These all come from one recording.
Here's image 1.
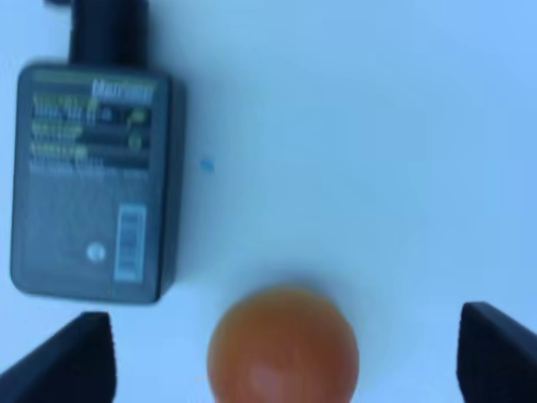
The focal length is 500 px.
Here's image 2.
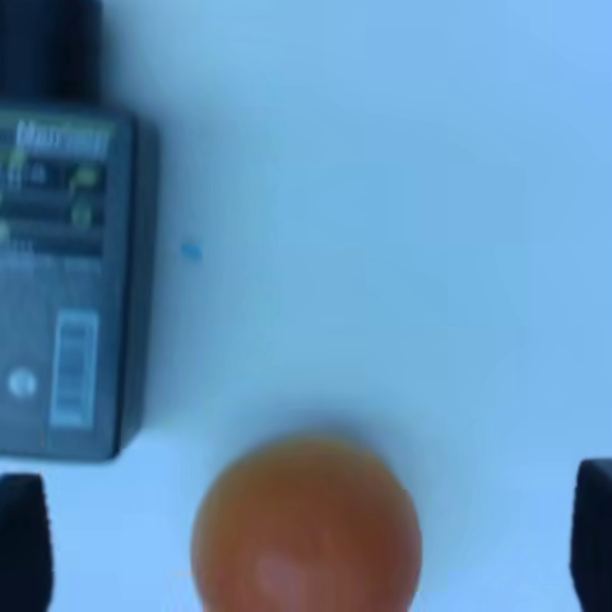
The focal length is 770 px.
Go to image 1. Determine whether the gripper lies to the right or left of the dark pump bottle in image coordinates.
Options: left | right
right
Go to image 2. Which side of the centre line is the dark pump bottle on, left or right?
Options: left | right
left
